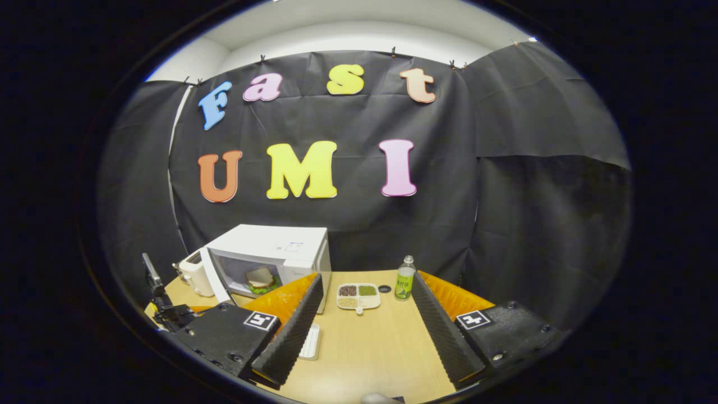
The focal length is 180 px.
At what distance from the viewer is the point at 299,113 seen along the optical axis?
756 mm

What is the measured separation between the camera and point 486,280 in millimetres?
719

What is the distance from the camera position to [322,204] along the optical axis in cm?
85.6

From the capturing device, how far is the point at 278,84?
67.6 centimetres

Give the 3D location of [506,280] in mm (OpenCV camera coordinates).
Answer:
(693, 400, 582)

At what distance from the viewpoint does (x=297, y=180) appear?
2.724 feet

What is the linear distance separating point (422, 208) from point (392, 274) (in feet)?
1.296

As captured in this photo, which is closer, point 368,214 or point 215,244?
point 215,244

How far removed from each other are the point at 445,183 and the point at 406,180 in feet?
0.702

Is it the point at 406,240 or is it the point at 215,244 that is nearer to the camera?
the point at 215,244

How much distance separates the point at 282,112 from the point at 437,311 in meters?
0.998

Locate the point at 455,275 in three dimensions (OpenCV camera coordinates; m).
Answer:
(0.588, 0.494, 0.948)

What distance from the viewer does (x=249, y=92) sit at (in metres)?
0.651

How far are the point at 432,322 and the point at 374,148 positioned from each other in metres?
0.841

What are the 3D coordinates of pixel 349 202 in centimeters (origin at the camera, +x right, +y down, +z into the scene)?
(-6.1, -2.4, 85.6)

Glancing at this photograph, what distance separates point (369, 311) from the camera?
0.515 metres

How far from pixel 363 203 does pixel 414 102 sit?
0.675 meters

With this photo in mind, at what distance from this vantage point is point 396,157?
0.824 meters

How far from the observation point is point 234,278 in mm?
526

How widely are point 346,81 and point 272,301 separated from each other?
1.051 meters
